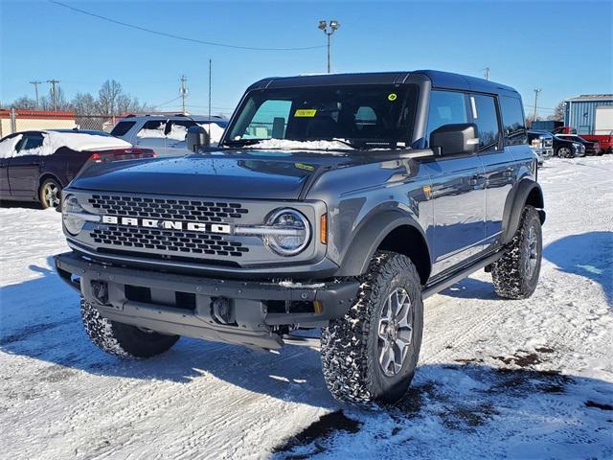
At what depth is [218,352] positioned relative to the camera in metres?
4.63

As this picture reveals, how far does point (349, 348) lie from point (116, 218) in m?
1.45

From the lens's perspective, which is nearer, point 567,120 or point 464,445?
point 464,445

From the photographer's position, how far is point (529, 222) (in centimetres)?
606

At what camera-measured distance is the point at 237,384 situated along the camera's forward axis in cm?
404

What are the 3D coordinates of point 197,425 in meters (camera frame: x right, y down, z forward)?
(-0.59, 1.07, 3.45)

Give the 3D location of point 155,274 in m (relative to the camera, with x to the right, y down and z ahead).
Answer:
(-0.80, 0.24, 3.35)

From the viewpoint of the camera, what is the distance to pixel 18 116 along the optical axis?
29562 mm

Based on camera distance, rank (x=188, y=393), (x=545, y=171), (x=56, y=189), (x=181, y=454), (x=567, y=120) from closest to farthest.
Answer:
1. (x=181, y=454)
2. (x=188, y=393)
3. (x=56, y=189)
4. (x=545, y=171)
5. (x=567, y=120)

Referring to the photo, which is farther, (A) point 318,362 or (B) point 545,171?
(B) point 545,171

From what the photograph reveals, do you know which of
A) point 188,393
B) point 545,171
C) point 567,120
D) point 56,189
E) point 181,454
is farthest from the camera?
point 567,120

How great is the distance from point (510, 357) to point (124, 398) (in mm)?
2632

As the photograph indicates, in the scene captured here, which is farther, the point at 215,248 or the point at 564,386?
the point at 564,386

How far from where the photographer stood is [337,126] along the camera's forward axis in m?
4.58

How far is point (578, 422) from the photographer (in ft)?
11.3

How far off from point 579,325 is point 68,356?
158 inches

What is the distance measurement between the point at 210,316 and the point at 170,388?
3.46 ft

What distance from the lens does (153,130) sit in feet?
47.4

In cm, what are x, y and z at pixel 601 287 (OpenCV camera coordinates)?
(296, 58, 634)

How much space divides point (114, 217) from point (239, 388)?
1337 millimetres

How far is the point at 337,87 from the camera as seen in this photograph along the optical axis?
473cm

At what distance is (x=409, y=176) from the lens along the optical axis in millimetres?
3906

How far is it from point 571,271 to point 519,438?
4378mm
